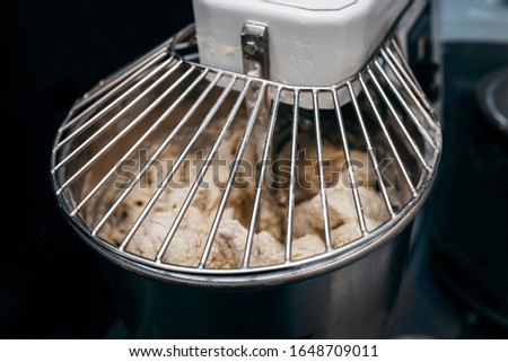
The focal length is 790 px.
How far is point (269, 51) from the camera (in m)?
0.741
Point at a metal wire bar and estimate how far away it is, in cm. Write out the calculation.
Pixel: (231, 177)
Opposite edges: (200, 267), (263, 82)
Size in the image = √((263 - 200)² + (267 - 82)²) = 195 px
Physical size ≈ 17.2 cm
Depth = focal length × physical size / size in the image = 790 × 17.2 / 195 = 69.7 cm
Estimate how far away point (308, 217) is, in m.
0.840
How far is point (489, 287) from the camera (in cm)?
103.2
